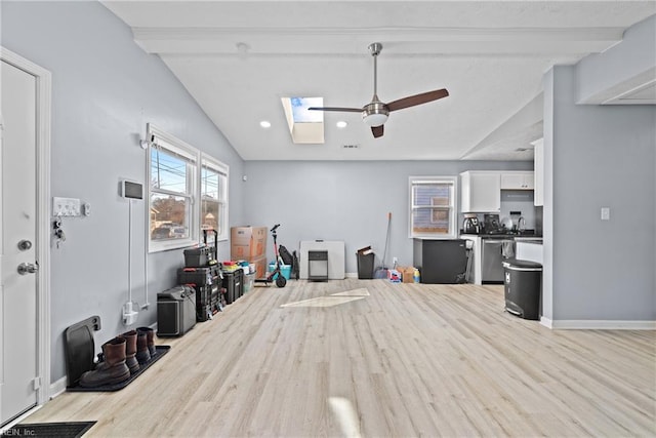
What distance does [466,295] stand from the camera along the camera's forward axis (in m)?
4.94

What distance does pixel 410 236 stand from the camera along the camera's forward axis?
261 inches

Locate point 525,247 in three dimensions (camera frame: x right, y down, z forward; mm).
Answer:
(2519, 366, 4016)

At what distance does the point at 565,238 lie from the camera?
3365mm

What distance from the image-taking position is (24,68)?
1841 mm

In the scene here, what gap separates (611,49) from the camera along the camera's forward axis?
9.57 ft

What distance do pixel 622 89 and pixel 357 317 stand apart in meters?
3.50

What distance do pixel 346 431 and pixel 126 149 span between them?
111 inches

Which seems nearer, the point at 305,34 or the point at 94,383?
the point at 94,383

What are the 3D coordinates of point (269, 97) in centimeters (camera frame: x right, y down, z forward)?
(-79, -162, 422)

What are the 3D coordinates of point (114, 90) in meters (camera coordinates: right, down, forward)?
(-1.78, -1.07, 2.62)

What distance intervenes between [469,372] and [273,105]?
3.91 meters

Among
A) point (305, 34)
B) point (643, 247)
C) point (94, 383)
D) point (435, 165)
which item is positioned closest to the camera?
point (94, 383)

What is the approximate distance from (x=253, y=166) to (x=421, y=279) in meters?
4.13

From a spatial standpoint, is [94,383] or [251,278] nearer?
[94,383]

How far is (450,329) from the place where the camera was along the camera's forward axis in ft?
10.9

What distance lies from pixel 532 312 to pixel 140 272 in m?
4.27

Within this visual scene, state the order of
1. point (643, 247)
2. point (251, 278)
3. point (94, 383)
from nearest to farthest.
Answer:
point (94, 383), point (643, 247), point (251, 278)

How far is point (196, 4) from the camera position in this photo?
2.51 m

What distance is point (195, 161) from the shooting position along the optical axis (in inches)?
167

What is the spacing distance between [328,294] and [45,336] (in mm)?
3538

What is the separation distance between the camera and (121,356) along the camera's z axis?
85.9 inches
